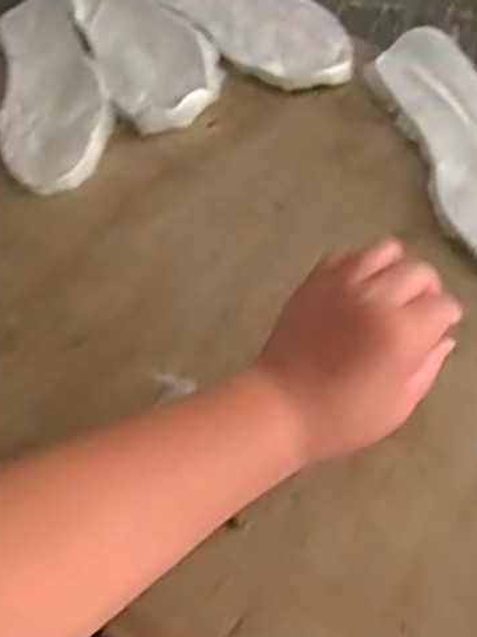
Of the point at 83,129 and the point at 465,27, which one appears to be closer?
the point at 83,129

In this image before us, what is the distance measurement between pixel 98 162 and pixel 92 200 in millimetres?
38

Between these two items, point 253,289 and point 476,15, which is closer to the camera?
point 253,289

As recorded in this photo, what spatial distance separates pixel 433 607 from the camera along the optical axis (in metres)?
0.43

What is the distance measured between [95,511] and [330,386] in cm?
12.6

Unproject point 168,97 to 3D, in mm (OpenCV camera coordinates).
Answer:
(-60, -190, 703)

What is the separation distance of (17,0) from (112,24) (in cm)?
14.1

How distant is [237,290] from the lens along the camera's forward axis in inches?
23.17

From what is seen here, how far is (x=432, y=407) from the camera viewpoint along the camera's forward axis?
0.50 metres

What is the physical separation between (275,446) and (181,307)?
21.3cm

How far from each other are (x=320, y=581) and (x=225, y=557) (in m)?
0.06

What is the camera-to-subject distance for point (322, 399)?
15.95 inches

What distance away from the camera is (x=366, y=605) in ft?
1.46

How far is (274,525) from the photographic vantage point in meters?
0.48

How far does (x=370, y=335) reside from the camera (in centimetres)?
41.1

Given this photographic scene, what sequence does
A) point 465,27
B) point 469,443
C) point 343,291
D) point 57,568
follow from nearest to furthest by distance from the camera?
1. point 57,568
2. point 343,291
3. point 469,443
4. point 465,27

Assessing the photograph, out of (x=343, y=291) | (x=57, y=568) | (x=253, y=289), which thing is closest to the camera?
(x=57, y=568)

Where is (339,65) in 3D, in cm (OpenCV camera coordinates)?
(8.7, -21.7, 69.3)

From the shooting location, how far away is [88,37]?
77.2cm

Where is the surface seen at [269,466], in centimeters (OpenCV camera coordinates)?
(1.5, 7.0, 39.6)

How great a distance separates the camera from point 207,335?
567 millimetres

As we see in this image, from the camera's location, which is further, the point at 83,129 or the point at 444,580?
the point at 83,129

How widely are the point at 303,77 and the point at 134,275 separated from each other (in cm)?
23.1
